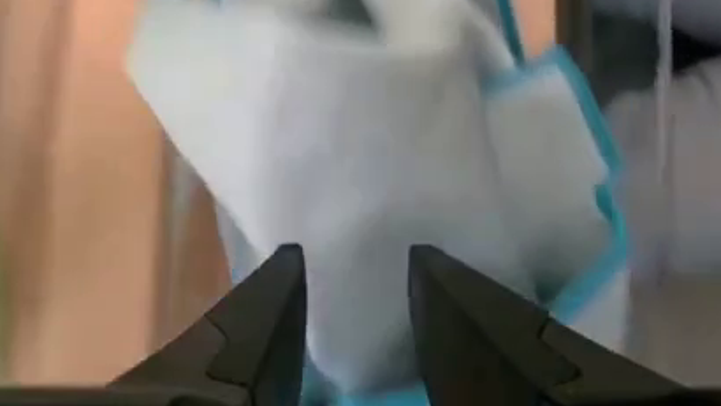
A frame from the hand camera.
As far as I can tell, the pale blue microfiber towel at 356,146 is 132 mm from the camera.
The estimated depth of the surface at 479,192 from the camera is 150 mm.
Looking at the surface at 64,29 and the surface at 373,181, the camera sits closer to the surface at 373,181.
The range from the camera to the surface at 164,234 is 242 mm.
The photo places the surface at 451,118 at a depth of 142 mm.
